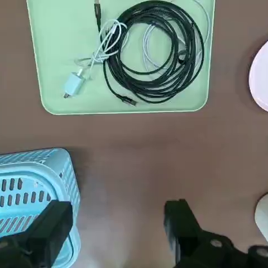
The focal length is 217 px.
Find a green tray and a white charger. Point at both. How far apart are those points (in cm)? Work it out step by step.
Green tray: pixel (54, 56), depth ≈ 46.8 cm
White charger: pixel (74, 85), depth ≈ 48.2 cm
Difference in the image plane ≈ 7.3 cm
Depth difference = 48.2 - 46.8 = 1.4 cm
Distance = √(difference in the image plane² + depth difference²) = √(7.3² + 1.4²) = 7.4 cm
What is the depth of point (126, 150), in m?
0.537
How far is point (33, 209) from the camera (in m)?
0.588
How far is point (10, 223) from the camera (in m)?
0.553
